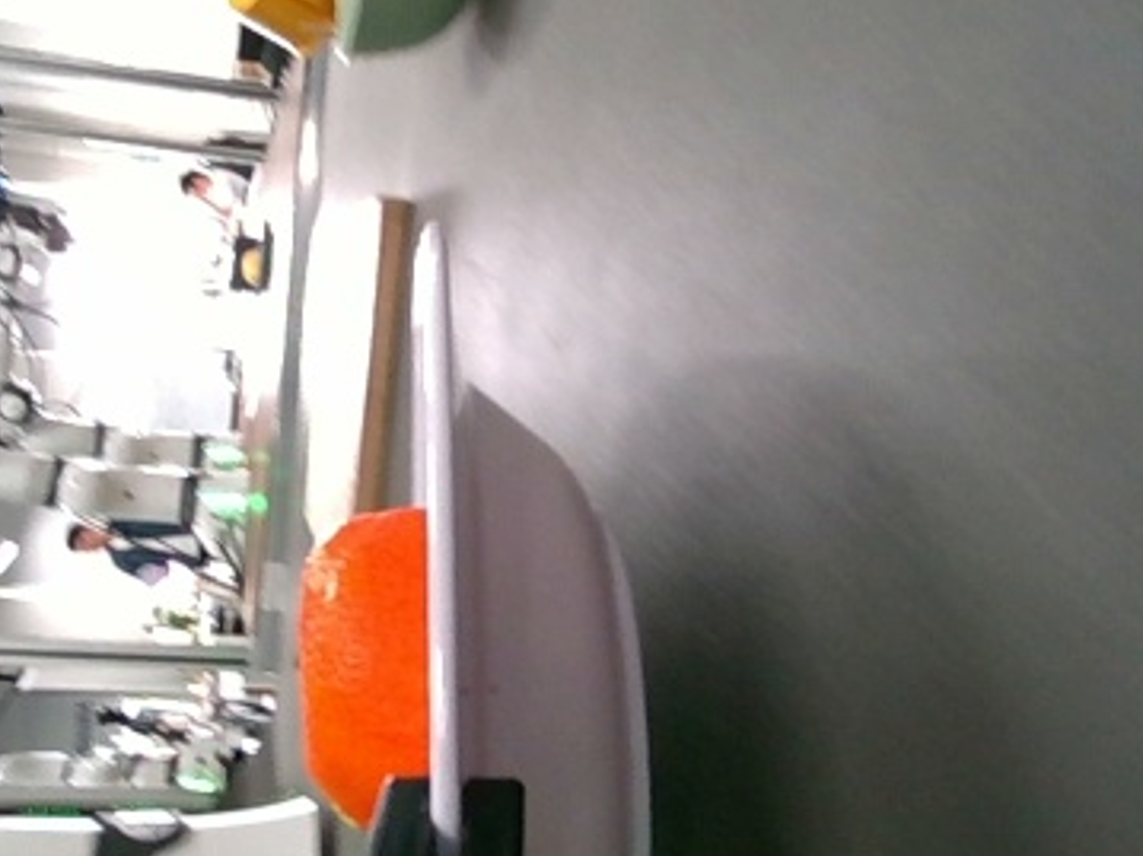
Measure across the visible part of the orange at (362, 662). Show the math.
Actual size ~ 5.6 cm
Opposite edges: (362, 513), (362, 828)
Apparent size = 828 - 513 = 315 px
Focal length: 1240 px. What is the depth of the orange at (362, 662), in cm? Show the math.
Depth = focal length * actual size / apparent size = 1240 * 5.6 / 315 = 22.0 cm
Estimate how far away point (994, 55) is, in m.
0.166
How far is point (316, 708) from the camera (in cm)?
21.7
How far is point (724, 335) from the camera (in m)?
0.246
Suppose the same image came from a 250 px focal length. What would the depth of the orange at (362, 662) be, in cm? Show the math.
Depth = focal length * actual size / apparent size = 250 * 5.6 / 315 = 4.4 cm
